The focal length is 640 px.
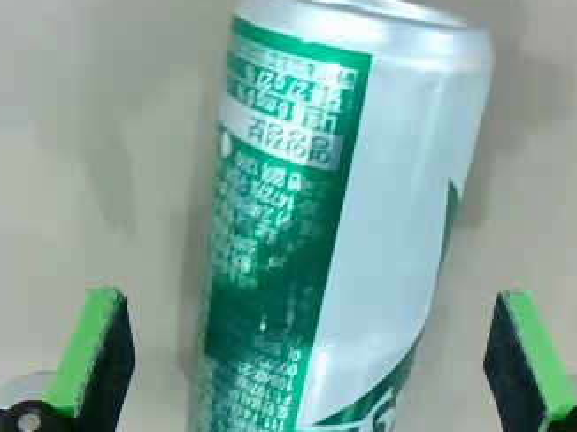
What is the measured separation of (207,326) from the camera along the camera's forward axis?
132 millimetres

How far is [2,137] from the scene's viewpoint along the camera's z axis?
0.156 metres

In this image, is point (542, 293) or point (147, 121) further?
point (542, 293)

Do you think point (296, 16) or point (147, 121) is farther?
point (147, 121)

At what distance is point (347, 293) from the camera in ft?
0.377

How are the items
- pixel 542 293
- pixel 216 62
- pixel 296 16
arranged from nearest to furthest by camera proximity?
1. pixel 296 16
2. pixel 216 62
3. pixel 542 293

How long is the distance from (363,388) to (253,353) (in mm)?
23

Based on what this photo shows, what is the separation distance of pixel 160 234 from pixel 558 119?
0.356ft

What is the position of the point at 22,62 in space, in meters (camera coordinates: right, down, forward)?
(-0.067, -0.037, 0.148)

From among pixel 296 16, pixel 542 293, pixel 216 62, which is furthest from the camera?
pixel 542 293

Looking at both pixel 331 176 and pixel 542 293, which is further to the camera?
pixel 542 293

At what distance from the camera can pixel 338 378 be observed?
123mm

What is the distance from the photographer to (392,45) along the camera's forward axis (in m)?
0.098

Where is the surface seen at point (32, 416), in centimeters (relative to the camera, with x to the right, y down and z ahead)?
(-4.1, 3.3, 9.3)

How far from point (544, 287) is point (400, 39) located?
108mm

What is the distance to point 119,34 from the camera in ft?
0.476

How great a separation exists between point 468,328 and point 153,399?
9.8cm

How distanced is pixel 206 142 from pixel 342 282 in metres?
0.060

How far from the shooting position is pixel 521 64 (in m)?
0.148

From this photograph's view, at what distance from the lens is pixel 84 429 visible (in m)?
0.100

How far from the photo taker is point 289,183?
0.108 metres

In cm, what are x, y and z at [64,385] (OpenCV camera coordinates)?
(-3.8, 2.9, 10.3)

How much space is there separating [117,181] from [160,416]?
0.081m
